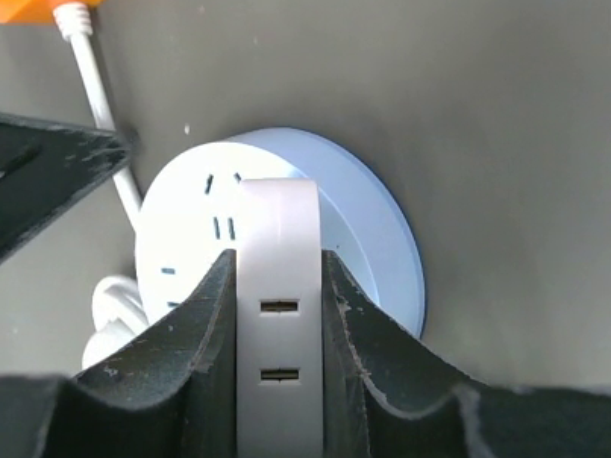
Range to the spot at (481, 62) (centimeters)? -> 15.7
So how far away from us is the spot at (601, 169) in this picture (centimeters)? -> 14.9
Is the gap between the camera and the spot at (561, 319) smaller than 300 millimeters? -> yep
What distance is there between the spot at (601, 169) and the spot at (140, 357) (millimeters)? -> 121
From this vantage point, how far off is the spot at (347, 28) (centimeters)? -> 17.6
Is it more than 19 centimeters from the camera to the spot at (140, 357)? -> nope
